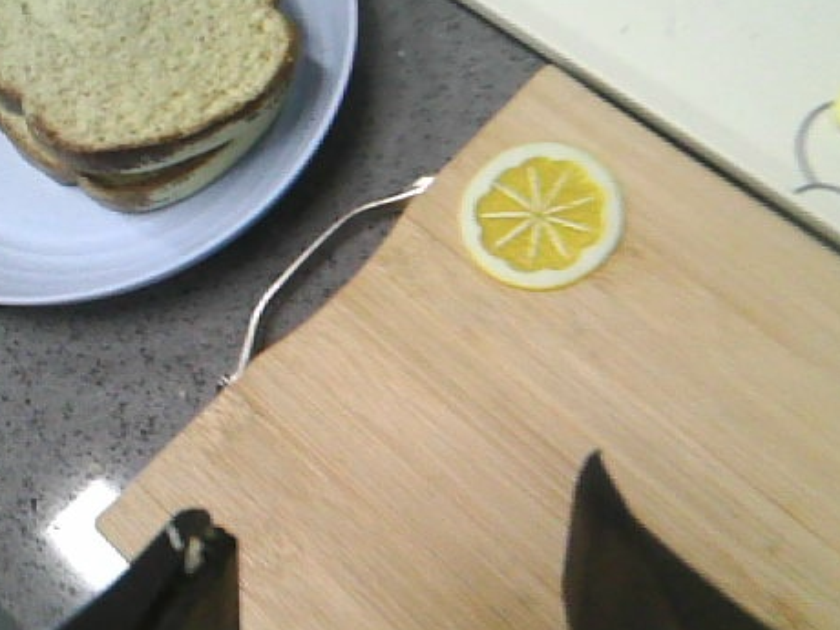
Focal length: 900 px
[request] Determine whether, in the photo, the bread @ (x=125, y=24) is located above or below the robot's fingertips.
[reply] The bread @ (x=125, y=24) appears above the robot's fingertips in the photo.
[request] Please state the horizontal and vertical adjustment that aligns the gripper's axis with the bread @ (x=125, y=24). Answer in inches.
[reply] To line the gripper up with the bread @ (x=125, y=24) in its own frame, it should move 4 inches to the left and 2 inches up.
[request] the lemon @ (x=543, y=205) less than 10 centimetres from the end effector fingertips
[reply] no
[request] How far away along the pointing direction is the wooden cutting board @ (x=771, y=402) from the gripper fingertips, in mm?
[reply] Looks like 172 millimetres.
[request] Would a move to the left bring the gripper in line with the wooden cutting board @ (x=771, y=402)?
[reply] no
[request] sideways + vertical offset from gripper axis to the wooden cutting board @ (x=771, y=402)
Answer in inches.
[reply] It's 5 inches to the right and 2 inches down in the gripper's frame.
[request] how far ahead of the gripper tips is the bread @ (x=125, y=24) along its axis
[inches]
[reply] Around 10 inches forward.
